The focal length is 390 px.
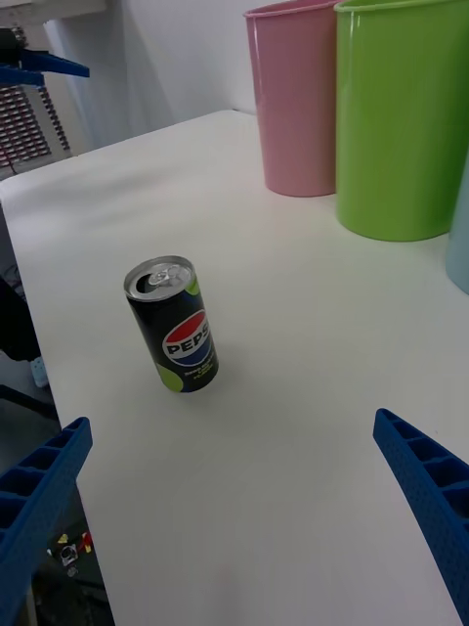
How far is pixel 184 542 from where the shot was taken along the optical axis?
23.3cm

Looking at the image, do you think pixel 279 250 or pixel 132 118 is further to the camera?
pixel 132 118

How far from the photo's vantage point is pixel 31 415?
1.426 m

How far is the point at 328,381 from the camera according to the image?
308 mm

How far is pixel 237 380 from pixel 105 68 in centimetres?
189.0

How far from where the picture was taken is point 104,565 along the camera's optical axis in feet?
0.752

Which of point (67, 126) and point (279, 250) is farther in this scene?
point (67, 126)

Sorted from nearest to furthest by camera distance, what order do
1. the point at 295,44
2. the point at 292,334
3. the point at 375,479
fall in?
the point at 375,479, the point at 292,334, the point at 295,44

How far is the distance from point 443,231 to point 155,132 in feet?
2.449

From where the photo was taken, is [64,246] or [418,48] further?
[64,246]

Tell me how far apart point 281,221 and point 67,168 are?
0.558 meters

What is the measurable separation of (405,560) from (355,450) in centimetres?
6.9

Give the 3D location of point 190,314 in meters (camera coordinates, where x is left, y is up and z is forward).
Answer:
(0.029, 0.001, 0.273)

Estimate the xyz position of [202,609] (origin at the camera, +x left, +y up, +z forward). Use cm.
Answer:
(1.5, -16.0, 20.6)

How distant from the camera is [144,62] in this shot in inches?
52.42

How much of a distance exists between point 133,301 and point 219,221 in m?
0.309

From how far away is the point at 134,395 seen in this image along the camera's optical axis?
0.326 metres

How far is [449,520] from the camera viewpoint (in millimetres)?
88

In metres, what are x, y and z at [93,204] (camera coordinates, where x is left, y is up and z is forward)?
(0.234, 0.189, 0.652)

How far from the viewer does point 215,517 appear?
241 millimetres

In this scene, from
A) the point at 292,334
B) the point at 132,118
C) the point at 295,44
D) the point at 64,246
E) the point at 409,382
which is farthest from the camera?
the point at 132,118

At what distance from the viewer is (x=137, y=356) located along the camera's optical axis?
361 millimetres

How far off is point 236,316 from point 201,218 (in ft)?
0.751
